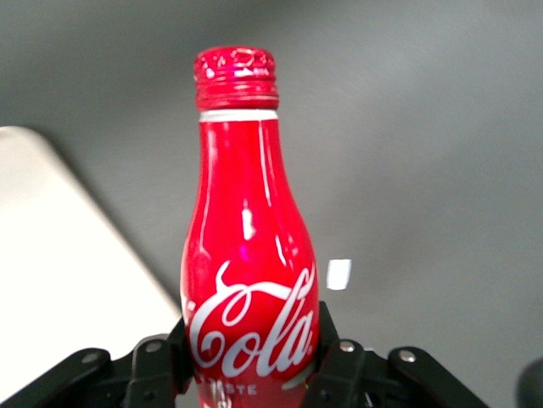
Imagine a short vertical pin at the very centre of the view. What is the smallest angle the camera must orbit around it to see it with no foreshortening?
~85°
